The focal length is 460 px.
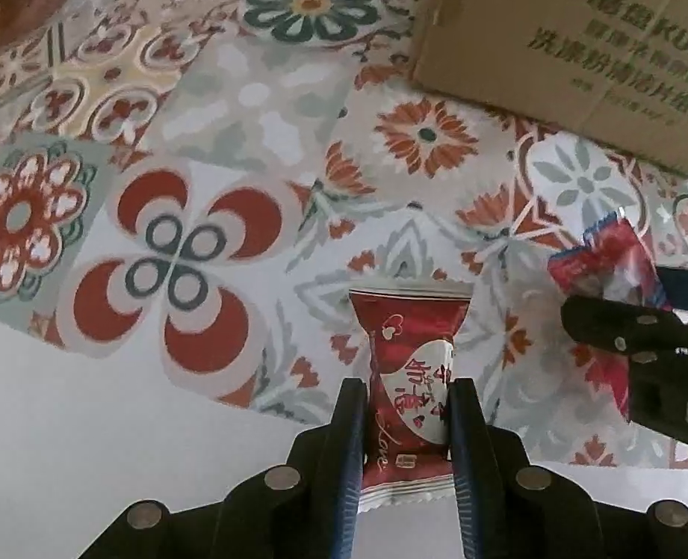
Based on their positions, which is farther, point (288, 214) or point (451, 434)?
point (288, 214)

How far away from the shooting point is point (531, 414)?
0.169 meters

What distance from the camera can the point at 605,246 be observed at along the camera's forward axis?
165mm

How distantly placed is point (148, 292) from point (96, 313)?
0.025 metres

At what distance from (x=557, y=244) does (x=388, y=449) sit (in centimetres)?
14.9

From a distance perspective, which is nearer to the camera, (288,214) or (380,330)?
(380,330)

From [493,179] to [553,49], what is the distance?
0.075 m

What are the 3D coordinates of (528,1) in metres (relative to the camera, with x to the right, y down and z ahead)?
(0.080, -0.128, 0.170)

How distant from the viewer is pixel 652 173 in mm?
241

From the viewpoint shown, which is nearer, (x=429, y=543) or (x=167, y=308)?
(x=429, y=543)

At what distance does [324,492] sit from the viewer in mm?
75

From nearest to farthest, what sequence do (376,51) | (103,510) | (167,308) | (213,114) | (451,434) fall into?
(451,434), (103,510), (167,308), (213,114), (376,51)

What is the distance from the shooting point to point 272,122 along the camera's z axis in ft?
0.721

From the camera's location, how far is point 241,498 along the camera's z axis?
2.84 inches

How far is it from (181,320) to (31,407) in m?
0.077

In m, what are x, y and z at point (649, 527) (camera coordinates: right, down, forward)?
(0.049, 0.042, 0.056)

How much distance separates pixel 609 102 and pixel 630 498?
0.669 feet

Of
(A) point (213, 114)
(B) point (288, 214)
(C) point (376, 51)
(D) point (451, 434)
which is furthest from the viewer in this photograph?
(C) point (376, 51)

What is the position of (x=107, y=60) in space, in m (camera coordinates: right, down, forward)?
(-0.150, -0.132, 0.233)

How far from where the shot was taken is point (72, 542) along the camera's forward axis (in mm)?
130

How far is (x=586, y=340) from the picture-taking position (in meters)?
0.155

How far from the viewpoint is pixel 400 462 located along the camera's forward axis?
0.347 feet

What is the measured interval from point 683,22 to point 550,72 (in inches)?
3.06
